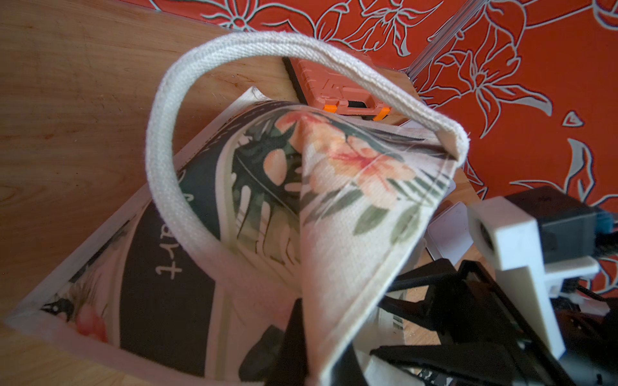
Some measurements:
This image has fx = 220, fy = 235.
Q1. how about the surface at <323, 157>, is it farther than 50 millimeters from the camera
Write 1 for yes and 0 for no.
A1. 1

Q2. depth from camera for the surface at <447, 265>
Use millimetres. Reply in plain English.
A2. Looks like 201 millimeters.

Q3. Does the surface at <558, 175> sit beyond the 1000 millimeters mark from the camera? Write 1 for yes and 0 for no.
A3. 0

